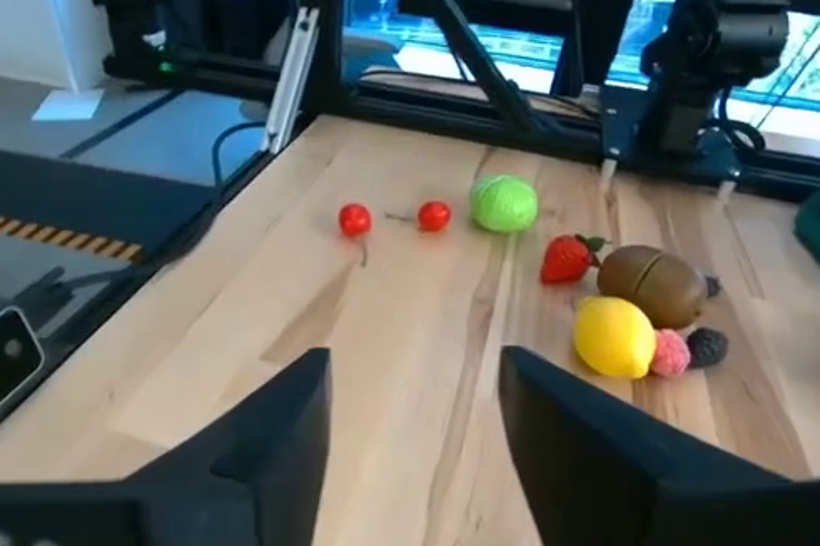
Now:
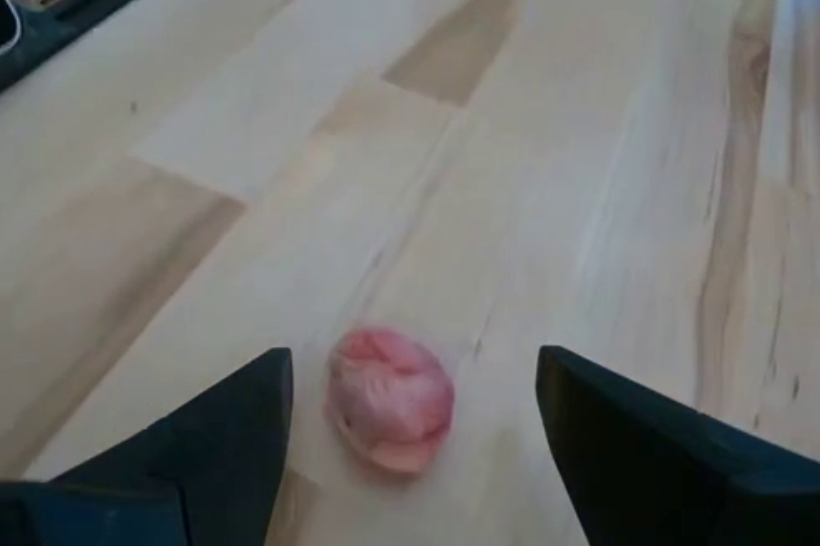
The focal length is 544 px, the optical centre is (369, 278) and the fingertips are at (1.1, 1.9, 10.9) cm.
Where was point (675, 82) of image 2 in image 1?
[435, 339]
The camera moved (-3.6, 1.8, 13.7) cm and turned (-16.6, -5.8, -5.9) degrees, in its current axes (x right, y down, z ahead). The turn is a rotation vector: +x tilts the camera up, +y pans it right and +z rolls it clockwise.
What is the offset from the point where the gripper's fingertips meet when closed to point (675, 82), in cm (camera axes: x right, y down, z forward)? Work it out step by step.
In image 1: (435, 339)
Lens distortion: small
Without the rotation = (435, 339) rotated by (16.6, 5.8, 5.9) degrees = (494, 190)
Parallax in x = 494 - 675 = -181 px
Pixels from centre = 494 - 369 = 125 px
Depth = (focal length * move right - pixels from centre * move ahead) / parallax = (544 * (-3.6) - 125 * 13.7) / (-181) = (-1958.4 - 1712.5) / (-181) = -3670.9 / (-181) = 20.3 cm
Right of the camera = (x - centre x) * depth / focal length = (675 - 369) * 20.3 / 544 = 11.4 cm
Down from the camera = (y - centre y) * depth / focal length = (82 - 278) * 20.3 / 544 = -7.3 cm
Offset = (right, down, depth) - fingertips = (11.4, -7.3, 20.3) - (1.1, 1.9, 10.9) = (10.3, -9.2, 9.4) cm
Is that point where the fingertips would close? no
